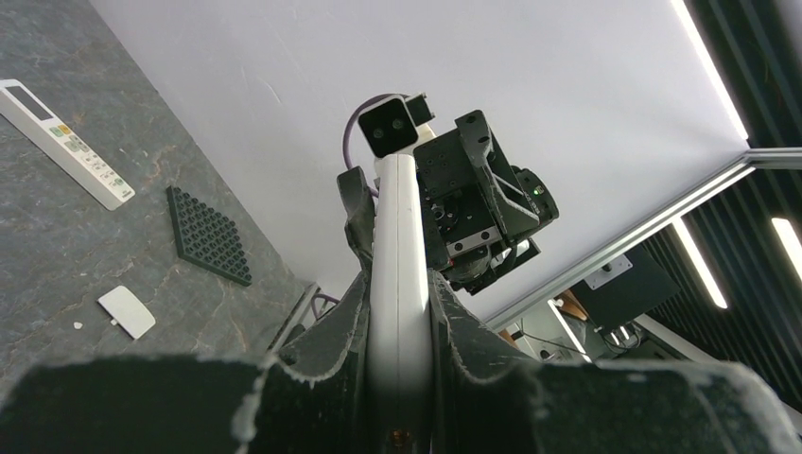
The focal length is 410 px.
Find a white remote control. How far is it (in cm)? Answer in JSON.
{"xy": [24, 109], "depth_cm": 39.1}
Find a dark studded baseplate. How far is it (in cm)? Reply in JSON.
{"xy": [207, 238], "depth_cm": 57.4}
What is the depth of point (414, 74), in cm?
80.9
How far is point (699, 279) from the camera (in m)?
3.839
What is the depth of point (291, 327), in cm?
66.1
